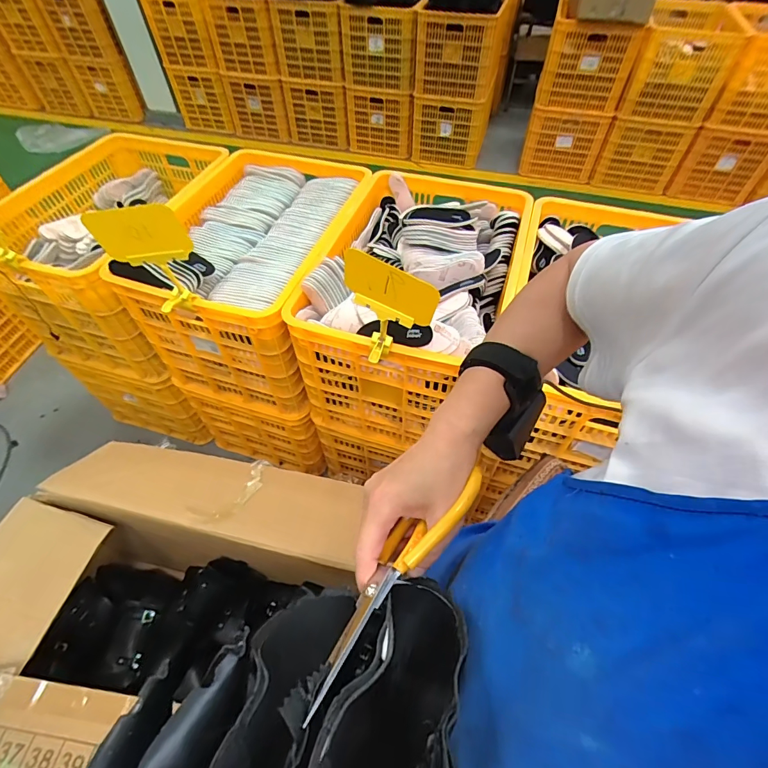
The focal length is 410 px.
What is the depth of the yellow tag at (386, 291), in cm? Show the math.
Endpoints: (344, 272), (434, 315)
True size ≈ 14.0 cm
Size in the image = √((434 - 344)² + (315 - 272)²) = 100 px
Depth = focal length · true size / size in the image = 410 · 14.0 / 100 = 57.4 cm
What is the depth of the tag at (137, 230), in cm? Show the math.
Endpoints: (81, 216), (193, 250)
True size ≈ 18.9 cm
Size in the image = √((193 - 81)² + (250 - 216)²) = 117 px
Depth = focal length · true size / size in the image = 410 · 18.9 / 117 = 66.2 cm
